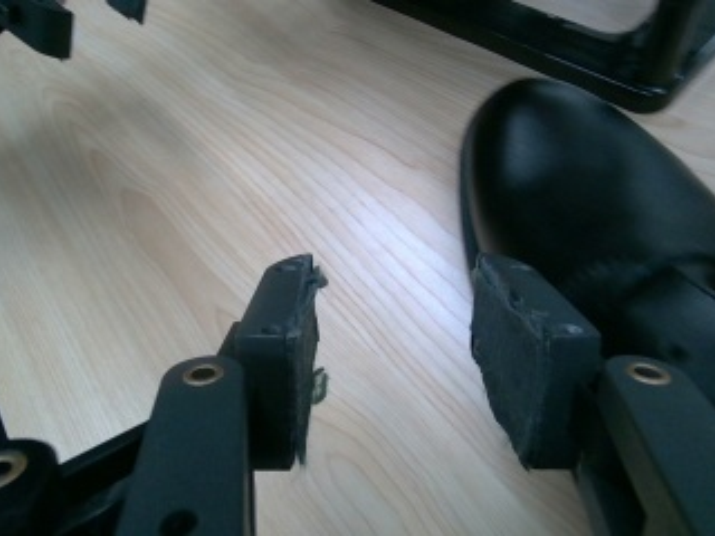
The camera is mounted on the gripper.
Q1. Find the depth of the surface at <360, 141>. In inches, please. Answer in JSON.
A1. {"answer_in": 11.1}

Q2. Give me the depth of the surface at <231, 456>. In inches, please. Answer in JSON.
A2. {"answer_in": 2.1}

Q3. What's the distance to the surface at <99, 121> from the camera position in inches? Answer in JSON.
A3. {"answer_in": 14.4}

